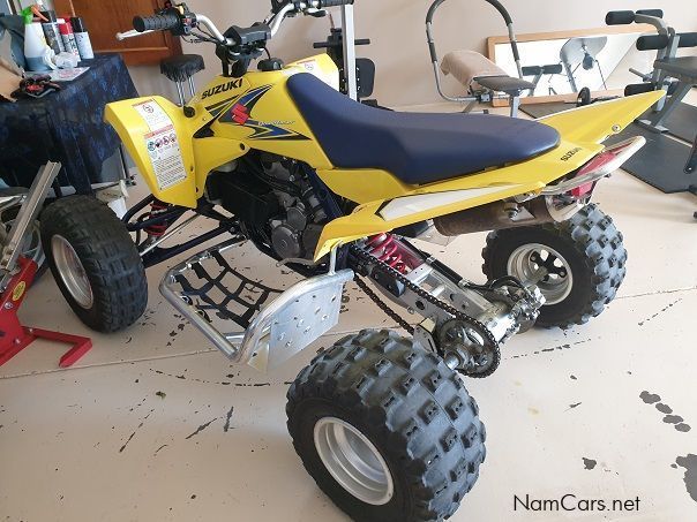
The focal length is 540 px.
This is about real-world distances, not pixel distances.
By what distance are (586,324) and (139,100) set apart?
1666mm

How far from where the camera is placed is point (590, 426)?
1521 mm

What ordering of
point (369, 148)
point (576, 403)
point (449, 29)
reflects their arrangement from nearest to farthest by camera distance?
point (369, 148), point (576, 403), point (449, 29)

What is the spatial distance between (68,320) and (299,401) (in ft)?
4.22

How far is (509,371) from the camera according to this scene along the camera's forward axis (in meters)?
1.72

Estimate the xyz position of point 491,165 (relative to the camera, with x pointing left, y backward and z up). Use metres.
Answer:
(-0.29, -1.08, 0.19)

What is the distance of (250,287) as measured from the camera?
87.2 inches

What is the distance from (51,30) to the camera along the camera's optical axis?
273 centimetres

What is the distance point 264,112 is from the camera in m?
1.43

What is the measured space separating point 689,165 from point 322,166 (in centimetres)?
254

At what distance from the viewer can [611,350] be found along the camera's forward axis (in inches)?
70.3

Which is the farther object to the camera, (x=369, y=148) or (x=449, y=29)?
(x=449, y=29)

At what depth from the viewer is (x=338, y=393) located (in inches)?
44.8

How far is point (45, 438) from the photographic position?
1.57 metres

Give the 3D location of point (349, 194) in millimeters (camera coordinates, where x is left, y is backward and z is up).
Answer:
(-1, -1341, 168)

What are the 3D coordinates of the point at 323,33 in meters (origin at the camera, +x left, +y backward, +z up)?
(0.19, -4.12, 1.75)

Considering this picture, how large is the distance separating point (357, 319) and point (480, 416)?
607 mm

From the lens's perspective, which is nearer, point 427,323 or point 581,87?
point 427,323

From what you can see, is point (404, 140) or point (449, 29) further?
point (449, 29)

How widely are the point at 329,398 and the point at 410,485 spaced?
24cm

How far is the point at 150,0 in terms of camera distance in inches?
143

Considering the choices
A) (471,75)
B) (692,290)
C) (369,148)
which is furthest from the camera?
(471,75)

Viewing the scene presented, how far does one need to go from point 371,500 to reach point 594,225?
1.07m
